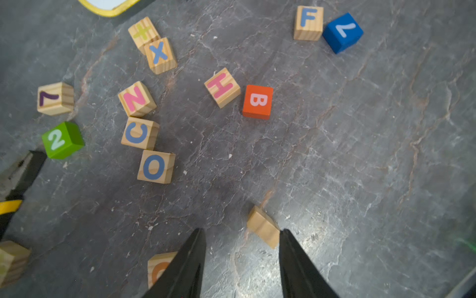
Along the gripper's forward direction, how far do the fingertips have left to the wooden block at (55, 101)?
13 cm
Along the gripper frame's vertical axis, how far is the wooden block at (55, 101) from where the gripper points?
Up: 4 cm
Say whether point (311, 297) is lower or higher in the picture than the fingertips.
Lower
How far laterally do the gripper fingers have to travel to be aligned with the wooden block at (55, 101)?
Left: 21 cm
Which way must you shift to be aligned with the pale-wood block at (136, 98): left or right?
Left
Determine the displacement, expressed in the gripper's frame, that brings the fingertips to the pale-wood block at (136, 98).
Left: 12 cm / up: 5 cm / forward: 13 cm
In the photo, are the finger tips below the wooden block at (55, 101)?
Yes
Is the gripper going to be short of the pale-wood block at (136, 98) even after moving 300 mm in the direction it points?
No
